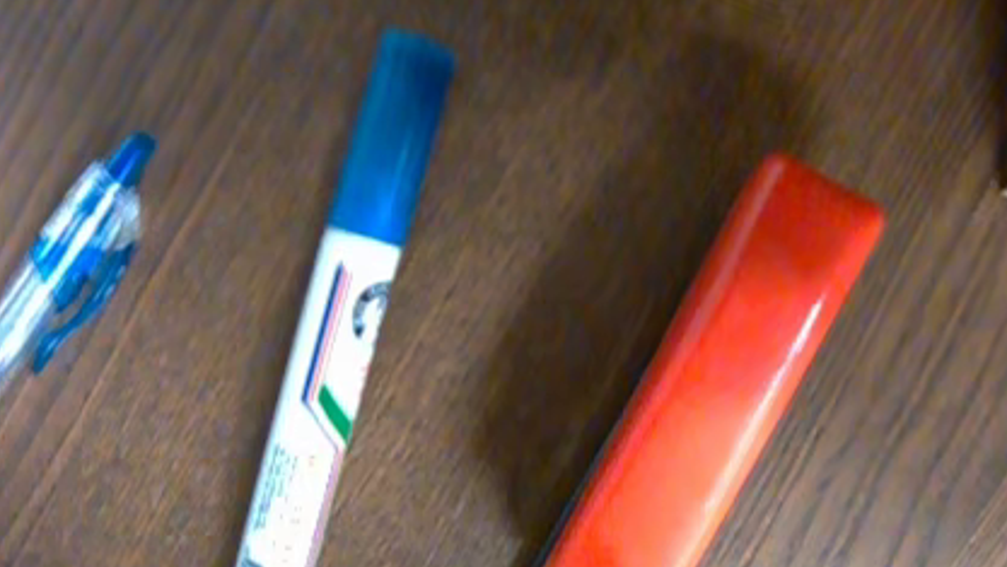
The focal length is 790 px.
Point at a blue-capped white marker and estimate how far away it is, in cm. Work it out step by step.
Position in the image: (382, 172)
Edge pixels: (290, 352), (366, 373)
Span in the image = √((366 − 290)² + (373 − 352)²) = 79 px
Actual span ≈ 1.5 cm
Depth = focal length × actual span ÷ span in the image = 790 × 1.5 ÷ 79 = 15.0 cm
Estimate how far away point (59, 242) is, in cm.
15.6
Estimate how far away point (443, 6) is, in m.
0.155
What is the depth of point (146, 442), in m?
0.170
